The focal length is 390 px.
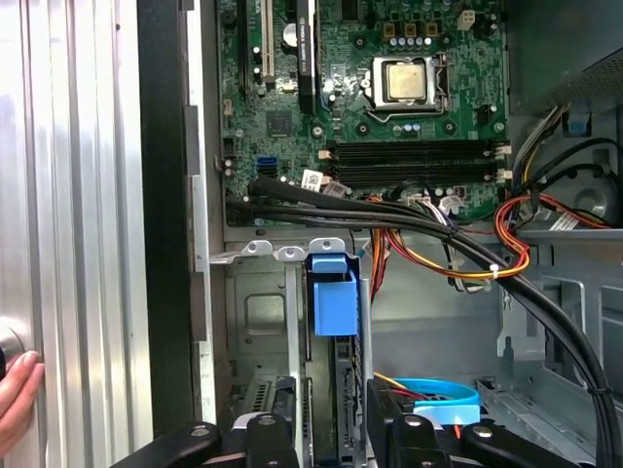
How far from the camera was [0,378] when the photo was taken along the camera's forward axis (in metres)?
0.315

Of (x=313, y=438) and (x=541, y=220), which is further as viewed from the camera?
(x=541, y=220)

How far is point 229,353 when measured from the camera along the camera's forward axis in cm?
33.8

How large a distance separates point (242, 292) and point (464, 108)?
0.823ft

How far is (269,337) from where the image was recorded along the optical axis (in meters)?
0.340

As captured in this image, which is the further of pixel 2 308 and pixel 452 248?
pixel 2 308

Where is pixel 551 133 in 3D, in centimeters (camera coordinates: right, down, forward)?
(19.9, -8.8, 31.6)

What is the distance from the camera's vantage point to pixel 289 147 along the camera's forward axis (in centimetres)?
32.8

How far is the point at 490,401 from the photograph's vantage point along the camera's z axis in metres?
0.312

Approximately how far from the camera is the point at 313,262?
18.4cm

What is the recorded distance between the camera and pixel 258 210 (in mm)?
277

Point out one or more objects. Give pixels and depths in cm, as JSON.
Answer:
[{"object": "disk", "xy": [331, 301], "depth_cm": 18.8}, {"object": "ribbed metal desk", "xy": [89, 195], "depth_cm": 34.1}]

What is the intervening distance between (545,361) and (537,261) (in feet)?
0.257

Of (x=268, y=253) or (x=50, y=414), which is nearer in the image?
(x=268, y=253)

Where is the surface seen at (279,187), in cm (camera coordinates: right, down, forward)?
(-2.2, -3.5, 26.5)

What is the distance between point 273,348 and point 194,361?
0.173 meters

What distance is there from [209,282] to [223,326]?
159 millimetres

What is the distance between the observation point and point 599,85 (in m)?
0.277
